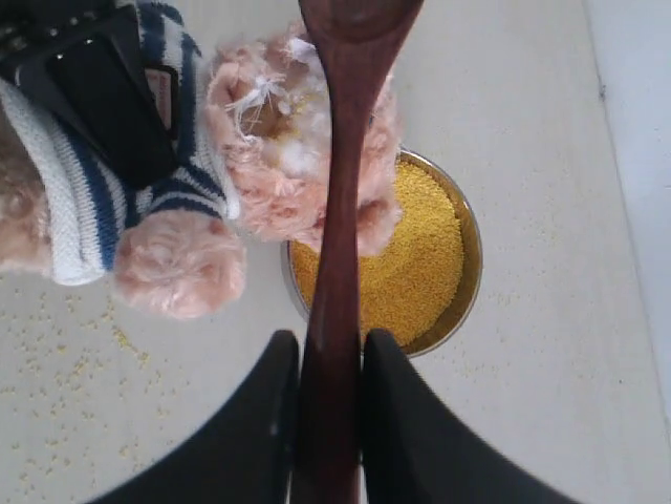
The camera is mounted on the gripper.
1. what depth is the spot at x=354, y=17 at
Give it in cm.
12.3
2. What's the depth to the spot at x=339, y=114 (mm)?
118
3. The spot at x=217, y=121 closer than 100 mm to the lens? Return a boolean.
false
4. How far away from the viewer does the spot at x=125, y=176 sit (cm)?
20.4
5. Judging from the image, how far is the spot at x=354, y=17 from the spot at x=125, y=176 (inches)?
4.8
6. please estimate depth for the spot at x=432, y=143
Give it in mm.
435
